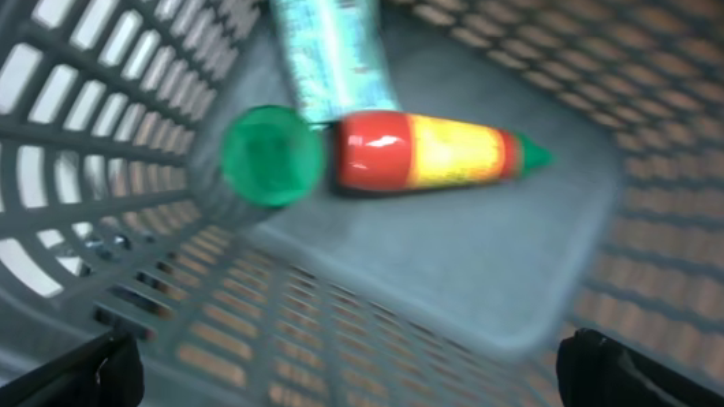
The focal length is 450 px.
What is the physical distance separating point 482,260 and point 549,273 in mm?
66

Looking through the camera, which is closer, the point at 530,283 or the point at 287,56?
the point at 287,56

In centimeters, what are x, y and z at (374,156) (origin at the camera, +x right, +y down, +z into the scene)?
(0.9, -3.4, 32.1)

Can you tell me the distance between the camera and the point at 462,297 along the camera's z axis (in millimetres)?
393

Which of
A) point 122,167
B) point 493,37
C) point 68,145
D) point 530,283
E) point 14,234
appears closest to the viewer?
point 14,234

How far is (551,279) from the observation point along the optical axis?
0.406 meters

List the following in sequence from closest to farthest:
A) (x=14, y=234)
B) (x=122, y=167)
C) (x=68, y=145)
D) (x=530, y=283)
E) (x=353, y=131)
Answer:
(x=14, y=234)
(x=68, y=145)
(x=122, y=167)
(x=353, y=131)
(x=530, y=283)

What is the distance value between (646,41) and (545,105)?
11.8cm

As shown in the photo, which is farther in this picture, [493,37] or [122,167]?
[493,37]

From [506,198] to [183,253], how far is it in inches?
10.80

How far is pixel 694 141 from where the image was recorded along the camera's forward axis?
0.329 meters

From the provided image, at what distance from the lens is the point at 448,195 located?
39.1cm

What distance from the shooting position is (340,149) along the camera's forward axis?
33.4 centimetres

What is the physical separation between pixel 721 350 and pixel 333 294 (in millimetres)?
254

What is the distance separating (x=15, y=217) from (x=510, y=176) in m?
0.332

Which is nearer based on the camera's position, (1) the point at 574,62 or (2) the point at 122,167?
(2) the point at 122,167

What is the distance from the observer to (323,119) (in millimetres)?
334

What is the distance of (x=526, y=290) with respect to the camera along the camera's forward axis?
15.84 inches

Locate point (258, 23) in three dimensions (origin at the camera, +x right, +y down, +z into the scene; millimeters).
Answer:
(-83, -144, 351)

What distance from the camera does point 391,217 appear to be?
383mm

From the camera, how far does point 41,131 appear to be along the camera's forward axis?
0.174 meters

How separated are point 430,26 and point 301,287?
0.776 ft

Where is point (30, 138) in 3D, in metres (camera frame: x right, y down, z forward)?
(-0.128, -0.025, 0.168)
